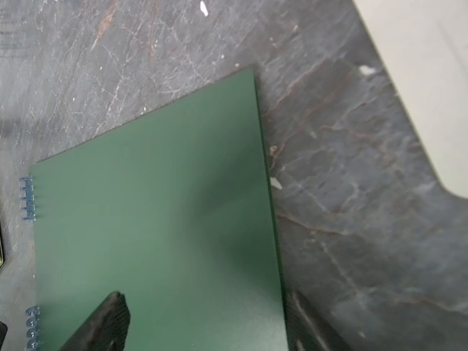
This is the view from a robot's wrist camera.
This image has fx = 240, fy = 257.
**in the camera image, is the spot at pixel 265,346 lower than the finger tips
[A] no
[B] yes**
B

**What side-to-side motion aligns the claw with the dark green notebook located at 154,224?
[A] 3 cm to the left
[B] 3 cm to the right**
A

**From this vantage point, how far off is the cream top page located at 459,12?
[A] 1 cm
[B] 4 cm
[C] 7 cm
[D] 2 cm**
C

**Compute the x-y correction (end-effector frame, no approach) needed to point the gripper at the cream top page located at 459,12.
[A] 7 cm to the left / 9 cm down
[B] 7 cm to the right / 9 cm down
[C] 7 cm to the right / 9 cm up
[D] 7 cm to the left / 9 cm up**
C

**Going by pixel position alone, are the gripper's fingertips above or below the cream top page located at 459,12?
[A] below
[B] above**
A

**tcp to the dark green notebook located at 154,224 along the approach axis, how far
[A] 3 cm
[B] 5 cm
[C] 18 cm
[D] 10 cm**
B

